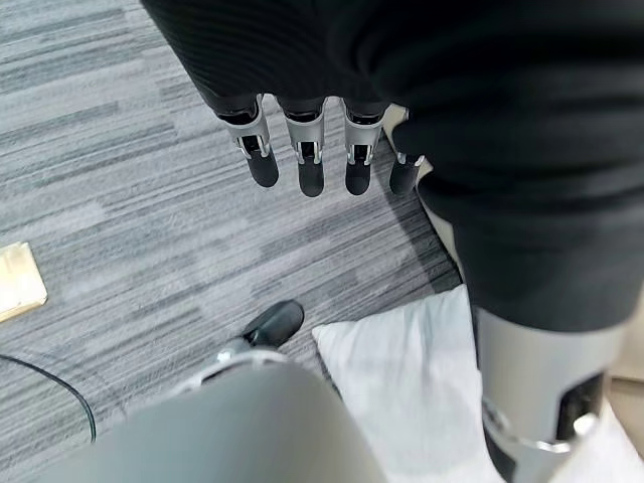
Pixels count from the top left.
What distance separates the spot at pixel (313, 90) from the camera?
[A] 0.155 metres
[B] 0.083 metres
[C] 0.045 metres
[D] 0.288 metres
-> [B]
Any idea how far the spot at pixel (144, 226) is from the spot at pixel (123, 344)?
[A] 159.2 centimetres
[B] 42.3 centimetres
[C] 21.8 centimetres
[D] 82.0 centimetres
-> [C]
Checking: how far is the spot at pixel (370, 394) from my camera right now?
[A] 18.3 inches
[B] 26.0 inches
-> [A]
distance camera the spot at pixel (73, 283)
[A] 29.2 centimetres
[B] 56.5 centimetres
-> [B]
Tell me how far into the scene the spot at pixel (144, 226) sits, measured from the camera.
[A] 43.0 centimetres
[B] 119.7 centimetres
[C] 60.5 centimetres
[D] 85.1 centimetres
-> [C]
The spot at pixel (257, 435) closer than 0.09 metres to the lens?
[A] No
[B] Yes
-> [A]
